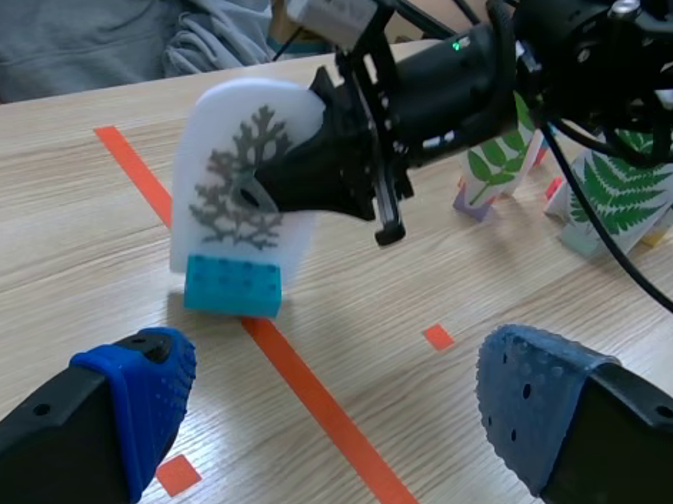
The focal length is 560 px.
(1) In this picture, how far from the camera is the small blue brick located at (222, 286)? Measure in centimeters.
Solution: Roughly 36.2 centimeters from the viewpoint.
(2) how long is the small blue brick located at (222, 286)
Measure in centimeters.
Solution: close to 6.1 centimeters
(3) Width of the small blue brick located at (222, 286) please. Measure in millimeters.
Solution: My estimate is 35 millimeters.
